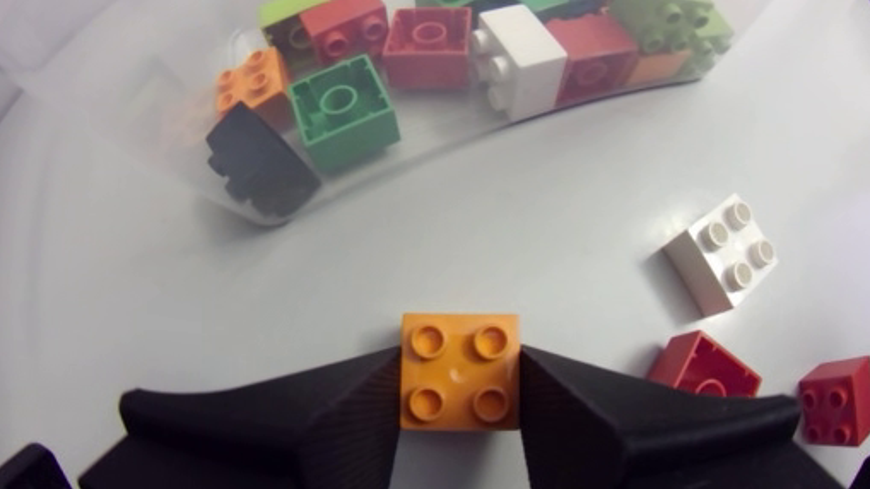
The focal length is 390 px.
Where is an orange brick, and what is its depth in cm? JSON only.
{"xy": [460, 358], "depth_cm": 9.9}
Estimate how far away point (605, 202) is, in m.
0.134
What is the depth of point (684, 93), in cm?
15.2
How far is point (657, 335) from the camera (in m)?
0.118
